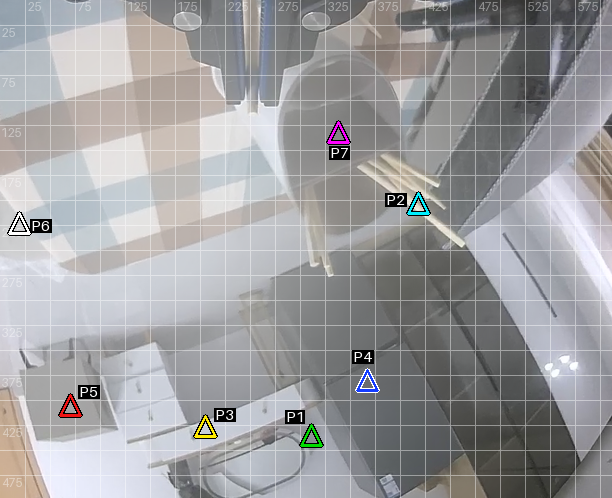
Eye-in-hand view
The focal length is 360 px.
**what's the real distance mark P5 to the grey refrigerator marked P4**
approximately 57.1 in

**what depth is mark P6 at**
approximately 20.4 in

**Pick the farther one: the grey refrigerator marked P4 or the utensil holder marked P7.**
the grey refrigerator

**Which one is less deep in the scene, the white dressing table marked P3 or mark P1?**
the white dressing table marked P3

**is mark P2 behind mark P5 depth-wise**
no

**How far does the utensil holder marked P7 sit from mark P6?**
approximately 23.7 in

